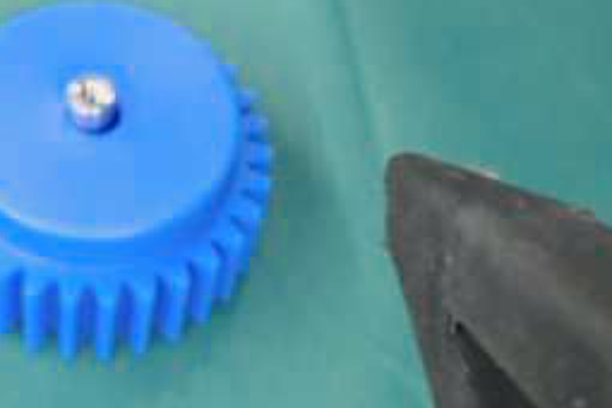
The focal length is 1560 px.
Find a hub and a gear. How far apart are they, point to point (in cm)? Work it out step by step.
Hub: pixel (92, 102), depth ≈ 38.6 cm
Gear: pixel (90, 178), depth ≈ 37.8 cm
Gap across the image ≈ 1.9 cm
Depth gap = 38.6 - 37.8 = 0.8 cm
Total distance = sqrt(gap across the image^2 + depth gap^2) = sqrt(1.9^2 + 0.8^2) = 2.1 cm
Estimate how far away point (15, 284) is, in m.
0.382
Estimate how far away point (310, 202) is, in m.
0.423
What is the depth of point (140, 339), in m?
0.389
